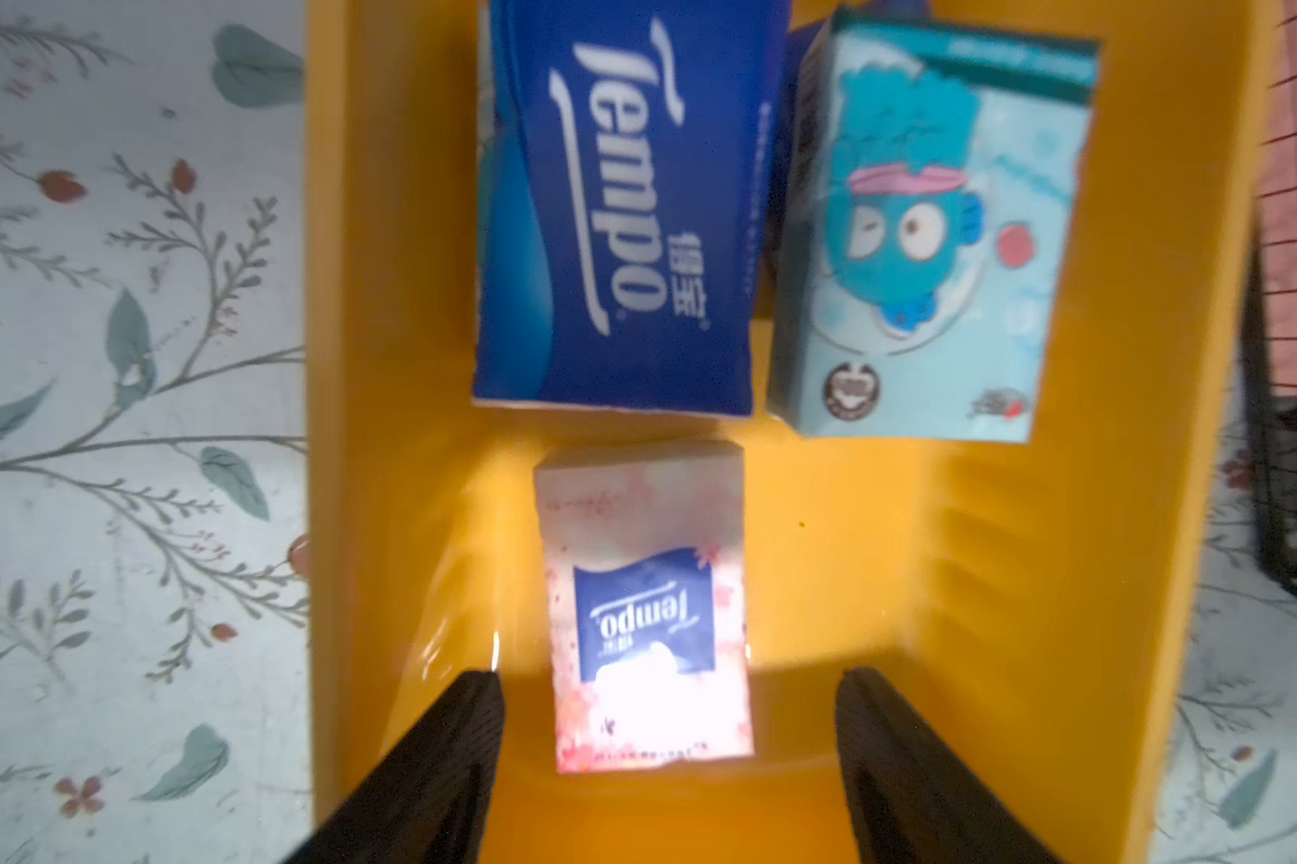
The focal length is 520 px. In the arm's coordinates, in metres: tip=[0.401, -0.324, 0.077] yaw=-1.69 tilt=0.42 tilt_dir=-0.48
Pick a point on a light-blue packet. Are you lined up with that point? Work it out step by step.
Light-blue packet: at (945, 117)
Going straight down, the gripper lands at: (643, 623)
Error right in the image ≈ 0.050 m
Error up in the image ≈ 0.098 m
Image right, in the arm's axes = (cos(yaw), sin(yaw)) = (cos(-1.69), sin(-1.69)) = (-0.119, -0.993)
Image up, in the arm's axes = (-sin(yaw), cos(yaw)) = (0.993, -0.119)
Move = error right × image right + error up × image up = 0.050 × (-0.119, -0.993) + 0.098 × (0.993, -0.119) = (0.091, -0.061) m
New position = tip + move = (0.401, -0.324) + (0.091, -0.061) = (0.492, -0.385) m
Length of the move = √(0.091² + (-0.061)²) = 0.110 m
Lined up (within 0.02 m)? 0.110 ≥ 0.02, so no
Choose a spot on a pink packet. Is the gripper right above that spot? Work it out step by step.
Pink packet: at (638, 510)
Going straight down, the gripper lands at: (643, 623)
Error right in the image ≈ -0.001 m
Error up in the image ≈ 0.026 m
Image right, in the arm's axes = (cos(yaw), sin(yaw)) = (cos(-1.69), sin(-1.69)) = (-0.119, -0.993)
Image up, in the arm's axes = (-sin(yaw), cos(yaw)) = (0.993, -0.119)
Move = error right × image right + error up × image up = -0.001 × (-0.119, -0.993) + 0.026 × (0.993, -0.119) = (0.026, -0.002) m
New position = tip + move = (0.401, -0.324) + (0.026, -0.002) = (0.427, -0.326) m
Length of the move = √(0.026² + (-0.002)²) = 0.026 m
Lined up (within 0.02 m)? 0.026 ≥ 0.02, so no
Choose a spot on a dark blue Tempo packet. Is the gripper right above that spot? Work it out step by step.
Dark blue Tempo packet: at (638, 37)
Going straight down, the gripper lands at: (643, 623)
Error right in the image ≈ -0.005 m
Error up in the image ≈ 0.106 m
Image right, in the arm's axes = (cos(yaw), sin(yaw)) = (cos(-1.69), sin(-1.69)) = (-0.119, -0.993)
Image up, in the arm's axes = (-sin(yaw), cos(yaw)) = (0.993, -0.119)
Move = error right × image right + error up × image up = -0.005 × (-0.119, -0.993) + 0.106 × (0.993, -0.119) = (0.106, -0.008) m
New position = tip + move = (0.401, -0.324) + (0.106, -0.008) = (0.507, -0.332) m
Length of the move = √(0.106² + (-0.008)²) = 0.106 m
Lined up (within 0.02 m)? 0.106 ≥ 0.02, so no
